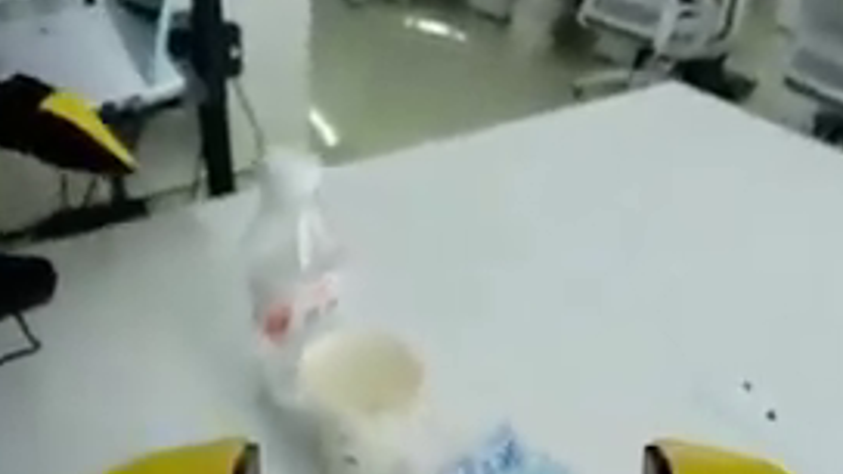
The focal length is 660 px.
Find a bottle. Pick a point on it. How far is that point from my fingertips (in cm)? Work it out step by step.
Where the fingertips would meet: at (490, 419), depth ≈ 12.8 cm
Bottle: at (292, 258), depth ≈ 35.9 cm
Forward = object depth − fingertip depth = 35.9 − 12.8 = 23.1 cm
Right of the fingertips ≈ -9.2 cm
Down from the fingertips ≈ 0.5 cm
Total distance = √(forward² + right² + down²) = √(23.1² + (-9.2)² + 0.5²) = 24.9 cm
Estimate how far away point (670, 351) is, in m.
0.48
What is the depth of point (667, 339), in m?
0.50
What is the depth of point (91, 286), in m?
0.50
